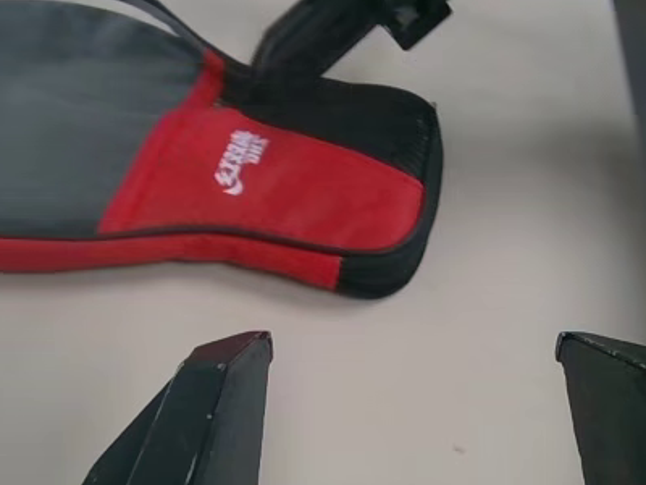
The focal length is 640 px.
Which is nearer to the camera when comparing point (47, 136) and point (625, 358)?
point (625, 358)

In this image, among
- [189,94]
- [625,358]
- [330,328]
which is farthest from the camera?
[189,94]

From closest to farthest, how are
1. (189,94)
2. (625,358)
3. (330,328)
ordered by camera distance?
1. (625,358)
2. (330,328)
3. (189,94)

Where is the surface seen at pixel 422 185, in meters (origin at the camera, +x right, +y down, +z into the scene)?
(0.043, -0.024, 0.275)

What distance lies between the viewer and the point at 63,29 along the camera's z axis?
319 millimetres

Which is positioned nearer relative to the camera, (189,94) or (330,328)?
(330,328)

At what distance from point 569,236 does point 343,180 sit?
0.104m

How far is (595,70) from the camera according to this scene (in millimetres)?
384

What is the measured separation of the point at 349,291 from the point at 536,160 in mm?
132

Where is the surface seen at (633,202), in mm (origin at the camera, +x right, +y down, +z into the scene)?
(152, -19, 304)

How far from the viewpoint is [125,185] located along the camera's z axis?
262mm

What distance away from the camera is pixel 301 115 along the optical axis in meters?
0.298

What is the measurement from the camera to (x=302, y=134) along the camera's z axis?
288mm

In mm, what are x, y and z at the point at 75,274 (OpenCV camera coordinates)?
(-90, 12, 238)

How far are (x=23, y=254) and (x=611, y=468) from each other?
0.212 m

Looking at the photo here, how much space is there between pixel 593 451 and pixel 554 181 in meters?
0.237

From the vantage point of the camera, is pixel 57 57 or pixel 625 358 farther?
pixel 57 57

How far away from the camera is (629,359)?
7.9 centimetres

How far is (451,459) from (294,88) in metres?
0.185

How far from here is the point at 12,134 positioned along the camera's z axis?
0.903 feet

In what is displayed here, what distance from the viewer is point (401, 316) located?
0.784 feet

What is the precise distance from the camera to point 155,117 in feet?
0.953
